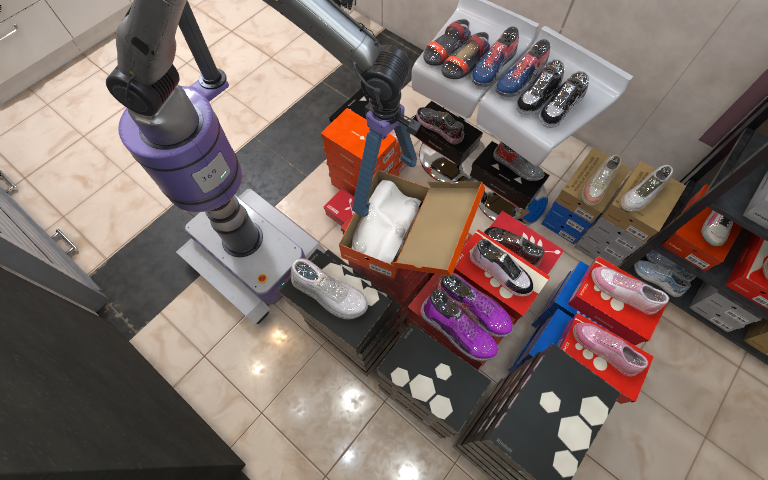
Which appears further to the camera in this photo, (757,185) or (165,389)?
(165,389)

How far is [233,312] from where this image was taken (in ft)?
7.452

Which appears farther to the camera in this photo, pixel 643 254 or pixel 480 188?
pixel 643 254

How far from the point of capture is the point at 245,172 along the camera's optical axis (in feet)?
8.666

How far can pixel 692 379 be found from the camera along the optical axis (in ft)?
6.965

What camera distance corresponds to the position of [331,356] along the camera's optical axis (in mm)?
2174

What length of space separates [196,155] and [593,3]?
1908 millimetres

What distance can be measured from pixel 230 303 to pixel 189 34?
1363 mm

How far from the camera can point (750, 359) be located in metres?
2.163

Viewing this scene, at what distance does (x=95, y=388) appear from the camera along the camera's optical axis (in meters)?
1.333

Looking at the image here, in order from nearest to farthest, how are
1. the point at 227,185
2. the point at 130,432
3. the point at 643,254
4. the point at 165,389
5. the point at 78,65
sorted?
the point at 130,432 → the point at 227,185 → the point at 165,389 → the point at 643,254 → the point at 78,65

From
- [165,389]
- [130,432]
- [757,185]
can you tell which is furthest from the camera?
[165,389]

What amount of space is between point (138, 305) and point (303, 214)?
0.956 m

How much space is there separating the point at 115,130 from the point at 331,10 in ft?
8.236

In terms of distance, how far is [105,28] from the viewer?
309.8 cm

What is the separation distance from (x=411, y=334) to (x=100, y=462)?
102.2cm

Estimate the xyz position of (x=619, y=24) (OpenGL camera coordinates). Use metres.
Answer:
(1.095, 1.002, -2.096)

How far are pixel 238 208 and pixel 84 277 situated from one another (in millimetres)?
1060

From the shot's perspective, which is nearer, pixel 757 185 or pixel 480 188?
pixel 480 188

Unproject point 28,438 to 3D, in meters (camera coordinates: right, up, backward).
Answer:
(-0.672, -0.375, -0.851)

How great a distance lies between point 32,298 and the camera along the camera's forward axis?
158.6 cm

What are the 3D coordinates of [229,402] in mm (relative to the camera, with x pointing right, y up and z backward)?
(-714, -751, -2084)

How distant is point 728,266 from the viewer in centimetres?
201.8
